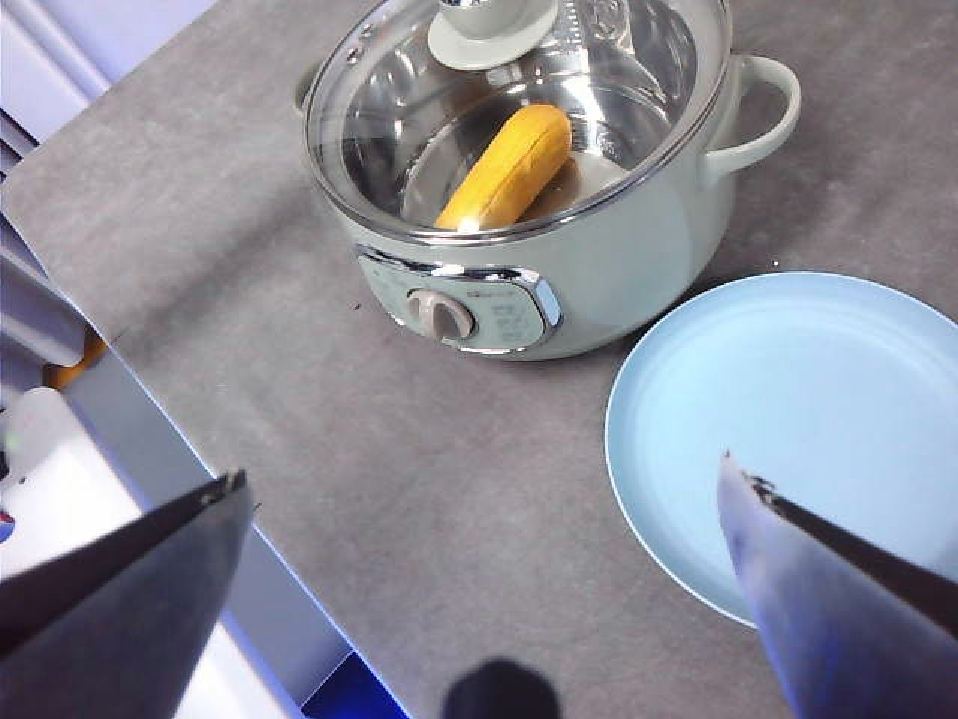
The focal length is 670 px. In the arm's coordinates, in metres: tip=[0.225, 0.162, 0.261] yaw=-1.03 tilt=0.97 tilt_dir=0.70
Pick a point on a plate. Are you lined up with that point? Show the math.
Plate: pixel (816, 375)
Going straight down, the gripper lands at: (596, 678)
Gap right in the image: about 0.135 m
Gap up in the image: about 0.149 m
Image right, in the arm's axes = (cos(yaw), sin(yaw)) = (cos(-1.03), sin(-1.03)) = (0.515, -0.857)
Image up, in the arm's axes = (-sin(yaw), cos(yaw)) = (0.857, 0.515)
Move = gap right * image right + gap up * image up = 0.135 * (0.515, -0.857) + 0.149 * (0.857, 0.515) = (0.197, -0.039) m
New position = tip + move = (0.225, 0.162) + (0.197, -0.039) = (0.422, 0.123) m
Distance to move = sqrt(0.197^2 + (-0.039)^2) = 0.201 m
Lined up (within 0.02 m)? 0.201 >= 0.02, so no
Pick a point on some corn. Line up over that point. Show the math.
Corn: pixel (527, 153)
Going straight down, the gripper lands at: (596, 678)
Gap right in the image: about -0.012 m
Gap up in the image: about 0.275 m
Image right, in the arm's axes = (cos(yaw), sin(yaw)) = (cos(-1.03), sin(-1.03)) = (0.515, -0.857)
Image up, in the arm's axes = (-sin(yaw), cos(yaw)) = (0.857, 0.515)
Move = gap right * image right + gap up * image up = -0.012 * (0.515, -0.857) + 0.275 * (0.857, 0.515) = (0.229, 0.152) m
New position = tip + move = (0.225, 0.162) + (0.229, 0.152) = (0.454, 0.314) m
Distance to move = sqrt(0.229^2 + 0.152^2) = 0.275 m
Lined up to begin with (within 0.02 m)? 0.275 >= 0.02, so no
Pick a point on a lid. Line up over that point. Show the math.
Lid: pixel (400, 123)
Going straight down, the gripper lands at: (596, 678)
Gap right in the image: about -0.098 m
Gap up in the image: about 0.325 m
Image right, in the arm's axes = (cos(yaw), sin(yaw)) = (cos(-1.03), sin(-1.03)) = (0.515, -0.857)
Image up, in the arm's axes = (-sin(yaw), cos(yaw)) = (0.857, 0.515)
Move = gap right * image right + gap up * image up = -0.098 * (0.515, -0.857) + 0.325 * (0.857, 0.515) = (0.228, 0.251) m
New position = tip + move = (0.225, 0.162) + (0.228, 0.251) = (0.453, 0.413) m
Distance to move = sqrt(0.228^2 + 0.251^2) = 0.339 m
Lined up to begin with (within 0.02 m)? 0.339 >= 0.02, so no
